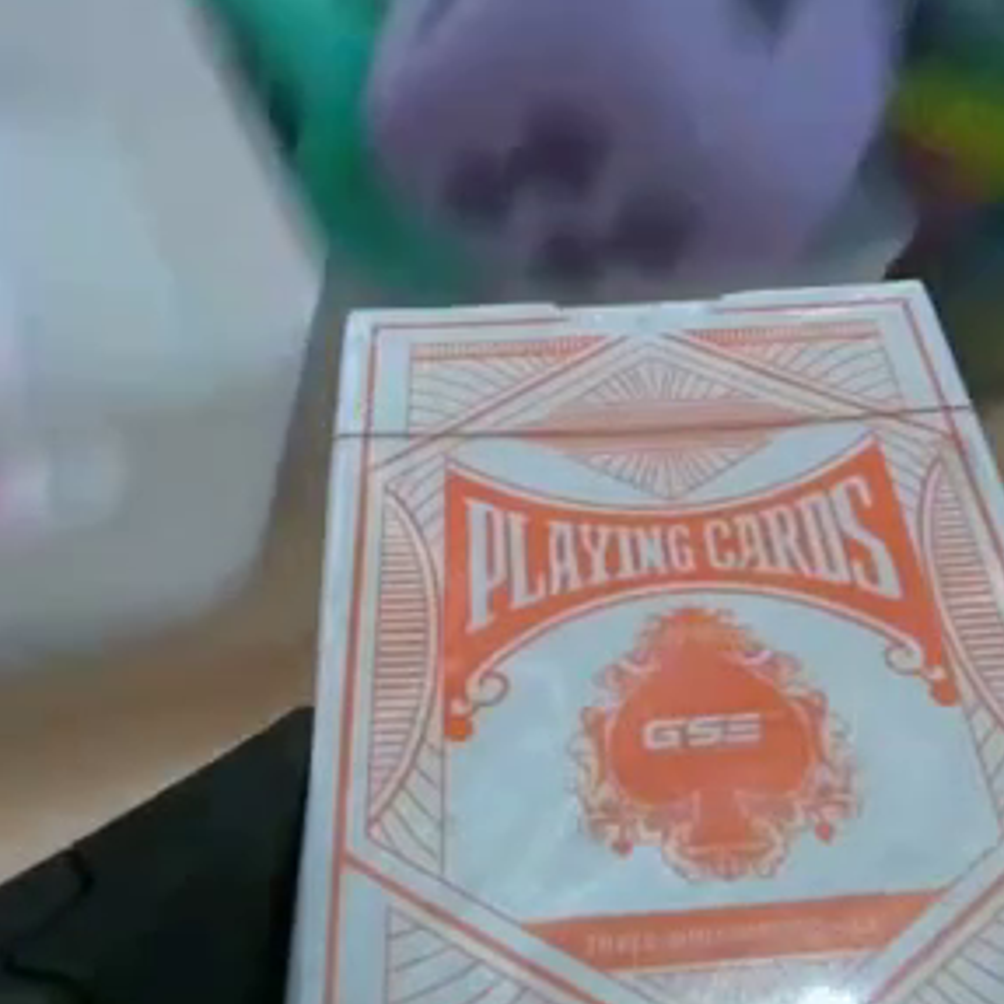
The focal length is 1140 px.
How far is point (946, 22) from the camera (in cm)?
43.4
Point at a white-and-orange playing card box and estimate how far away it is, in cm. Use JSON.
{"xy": [732, 925], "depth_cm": 7.6}
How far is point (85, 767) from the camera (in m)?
0.22
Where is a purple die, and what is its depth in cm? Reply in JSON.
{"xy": [631, 68], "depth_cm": 18.5}
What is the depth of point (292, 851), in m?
0.08
